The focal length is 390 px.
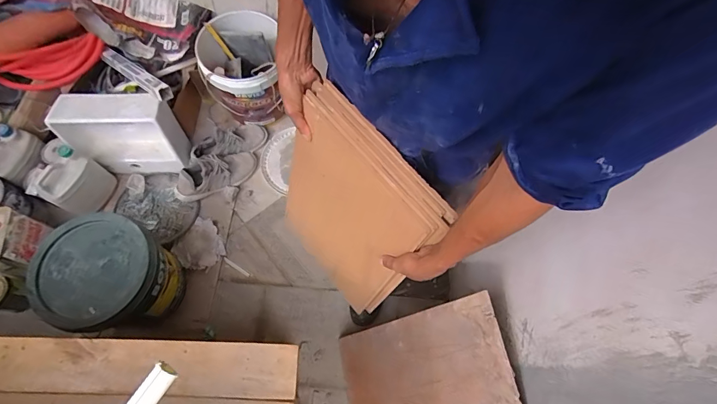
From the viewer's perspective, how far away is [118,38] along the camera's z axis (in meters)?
1.285

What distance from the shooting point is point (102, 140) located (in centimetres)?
133.8

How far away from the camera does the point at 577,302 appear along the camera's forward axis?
1.853ft

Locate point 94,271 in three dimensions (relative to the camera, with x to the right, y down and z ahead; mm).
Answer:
(-687, 179, 1012)

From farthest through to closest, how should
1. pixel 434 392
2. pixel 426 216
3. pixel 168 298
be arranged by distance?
pixel 168 298 → pixel 434 392 → pixel 426 216

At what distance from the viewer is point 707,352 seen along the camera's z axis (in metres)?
0.353

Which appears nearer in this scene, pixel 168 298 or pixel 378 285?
pixel 378 285

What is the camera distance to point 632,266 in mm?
459

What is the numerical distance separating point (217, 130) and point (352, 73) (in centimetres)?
118.8

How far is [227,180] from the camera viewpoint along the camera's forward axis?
4.618 feet

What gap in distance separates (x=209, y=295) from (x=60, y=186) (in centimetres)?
57.0

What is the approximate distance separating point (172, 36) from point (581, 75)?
1.493 meters

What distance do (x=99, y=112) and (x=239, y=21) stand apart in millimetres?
540

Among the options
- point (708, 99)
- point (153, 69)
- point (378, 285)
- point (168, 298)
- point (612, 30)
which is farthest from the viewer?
point (153, 69)

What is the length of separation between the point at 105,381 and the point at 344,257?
0.465 metres

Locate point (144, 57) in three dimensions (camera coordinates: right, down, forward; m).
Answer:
(-0.735, -0.495, 1.338)

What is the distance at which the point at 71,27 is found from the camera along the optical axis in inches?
55.69

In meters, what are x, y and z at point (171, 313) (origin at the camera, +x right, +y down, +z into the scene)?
(-0.584, 0.346, 1.214)

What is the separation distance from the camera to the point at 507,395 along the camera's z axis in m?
0.690

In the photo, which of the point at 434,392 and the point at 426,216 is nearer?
the point at 426,216

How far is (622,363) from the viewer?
467 mm

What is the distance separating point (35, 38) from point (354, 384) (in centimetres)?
157.3

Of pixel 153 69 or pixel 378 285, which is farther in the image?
pixel 153 69
